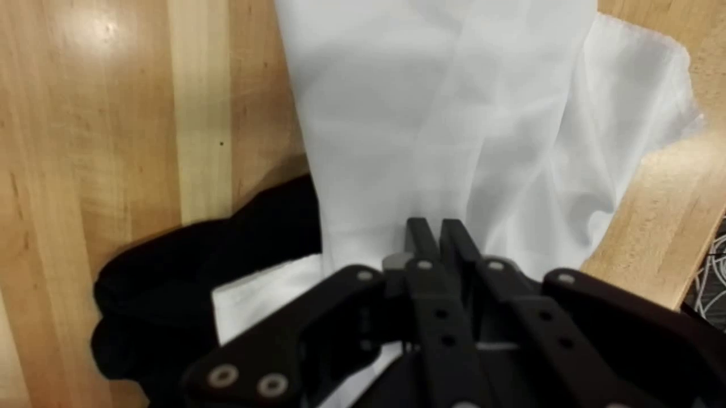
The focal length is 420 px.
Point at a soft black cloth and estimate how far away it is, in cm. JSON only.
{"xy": [155, 333], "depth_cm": 21.3}
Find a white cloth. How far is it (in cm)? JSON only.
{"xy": [488, 106], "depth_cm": 18.1}
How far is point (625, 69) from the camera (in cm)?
19.0
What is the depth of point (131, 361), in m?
0.211
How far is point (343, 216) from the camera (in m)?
0.186
